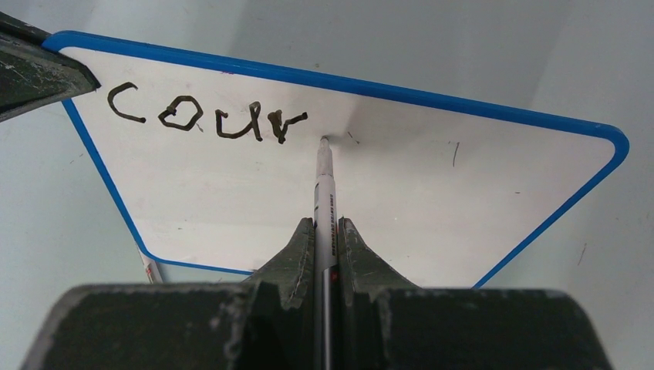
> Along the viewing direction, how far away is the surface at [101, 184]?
32.0 centimetres.
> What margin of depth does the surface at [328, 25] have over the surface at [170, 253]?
5.1 centimetres.
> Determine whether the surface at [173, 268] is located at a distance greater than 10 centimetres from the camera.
Yes.
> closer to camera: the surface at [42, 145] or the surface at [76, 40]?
The surface at [76, 40].
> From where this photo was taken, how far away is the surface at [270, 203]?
22.7 centimetres.
